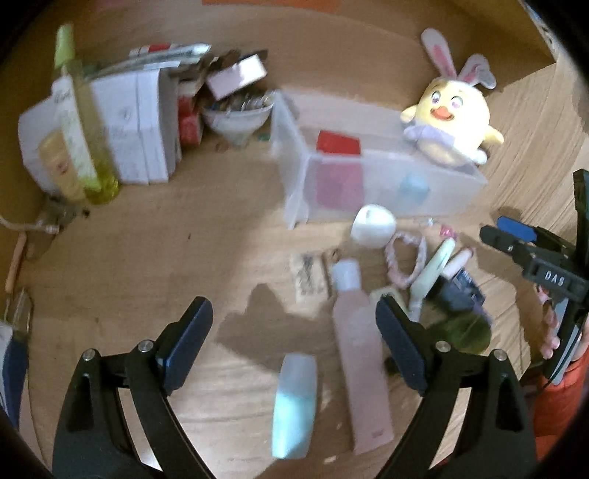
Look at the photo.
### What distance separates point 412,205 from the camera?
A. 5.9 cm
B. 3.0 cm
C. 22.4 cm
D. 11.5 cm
C.

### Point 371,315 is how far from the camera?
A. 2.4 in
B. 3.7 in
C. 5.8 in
C.

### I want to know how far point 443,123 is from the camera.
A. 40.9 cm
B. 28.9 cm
B.

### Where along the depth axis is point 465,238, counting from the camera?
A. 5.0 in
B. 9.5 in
B.

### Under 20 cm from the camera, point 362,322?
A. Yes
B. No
A.

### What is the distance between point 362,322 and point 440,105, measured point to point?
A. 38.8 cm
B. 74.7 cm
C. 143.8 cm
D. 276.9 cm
A.

